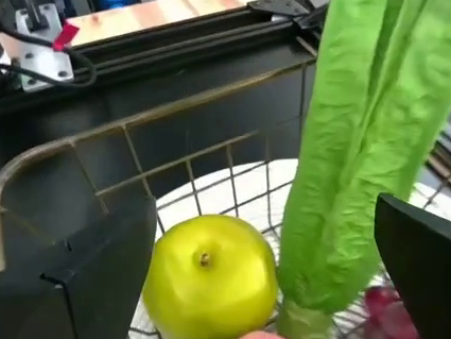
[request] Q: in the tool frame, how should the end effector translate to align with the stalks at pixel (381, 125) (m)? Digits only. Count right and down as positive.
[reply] 0.05, -0.01
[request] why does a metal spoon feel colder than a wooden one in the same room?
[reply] metal conducts heat away from your hand faster than wood does.
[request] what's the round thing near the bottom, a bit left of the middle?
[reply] it's a shiny yellow-green apple.
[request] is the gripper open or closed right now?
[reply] it's open
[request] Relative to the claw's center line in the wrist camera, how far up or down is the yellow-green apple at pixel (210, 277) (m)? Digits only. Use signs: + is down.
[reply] 0.06
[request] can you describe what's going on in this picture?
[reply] a gripper's dark fingers reach in over a wire basket holding what look like fruit and vegetables, including a yellow-green apple and something long, green and leafy. there are also some blurry reddish things at the lower right. behind the basket are dark surfaces, a black rail, some cables and a bit of light wood.
